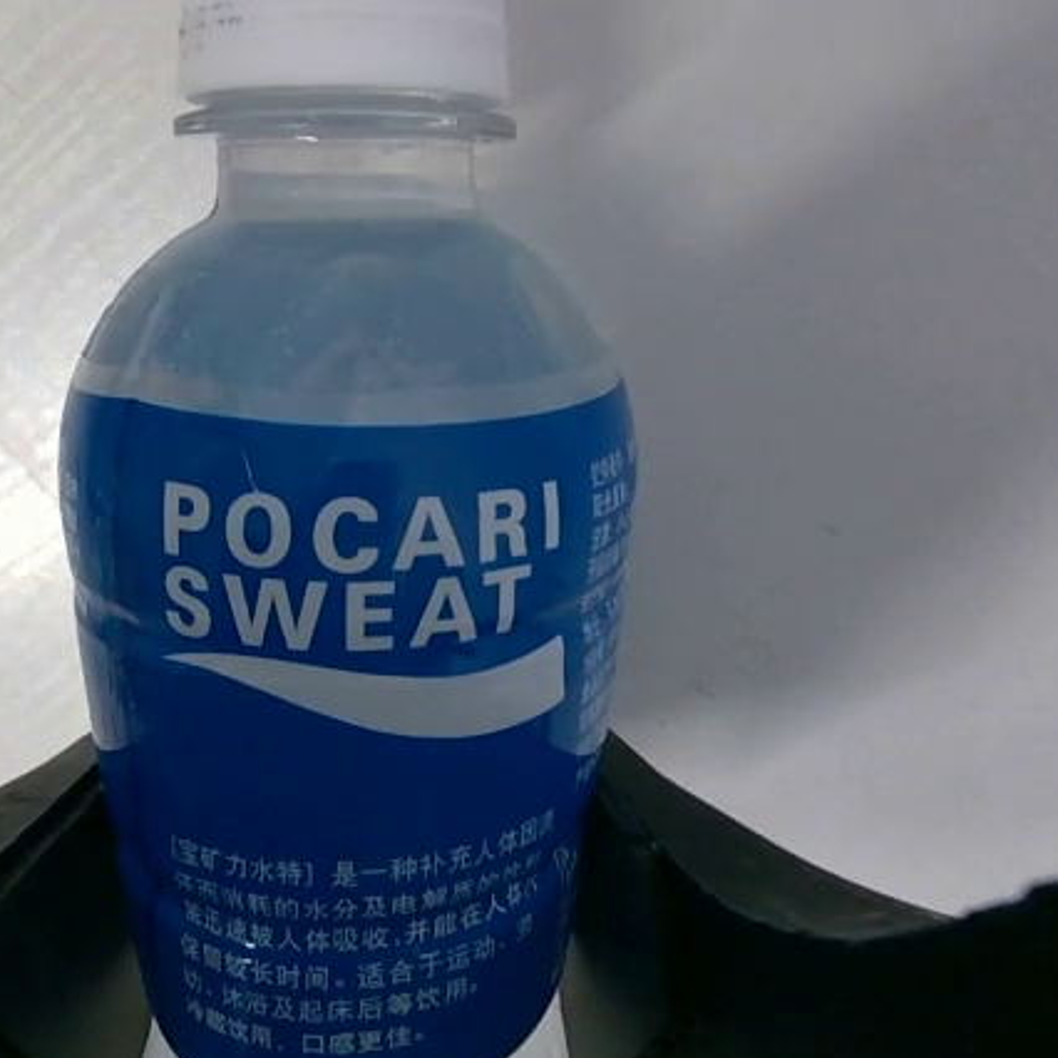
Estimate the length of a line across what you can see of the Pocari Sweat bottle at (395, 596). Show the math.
Actual span: about 5.4 cm
Opposite edges: (78, 596), (619, 596)
Span in pixels = 619 - 78 = 541 px
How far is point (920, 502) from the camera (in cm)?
12.9
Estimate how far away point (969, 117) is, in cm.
11.2
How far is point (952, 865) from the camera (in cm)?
14.7
